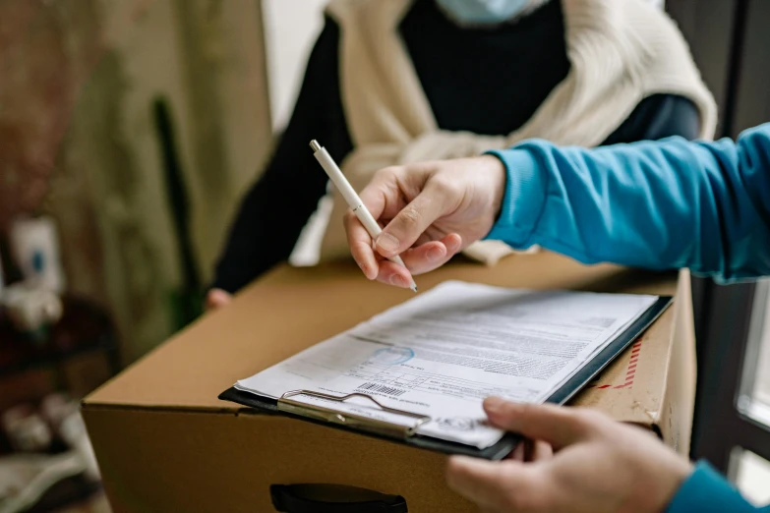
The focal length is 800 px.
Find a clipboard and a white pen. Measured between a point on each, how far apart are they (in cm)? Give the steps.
Clipboard: pixel (432, 441), depth ≈ 51.5 cm
White pen: pixel (351, 197), depth ≈ 67.1 cm
Offset across the image ≈ 17.8 cm
Depth offset = 67.1 − 51.5 = 15.6 cm
Distance = √(offset across the image² + depth offset²) = √(17.8² + 15.6²) = 23.7 cm
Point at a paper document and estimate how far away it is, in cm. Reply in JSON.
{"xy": [457, 355], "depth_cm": 62.5}
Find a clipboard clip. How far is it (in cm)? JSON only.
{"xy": [349, 418], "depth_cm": 54.5}
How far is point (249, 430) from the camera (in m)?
0.610
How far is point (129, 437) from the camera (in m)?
0.661
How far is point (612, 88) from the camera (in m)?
0.894
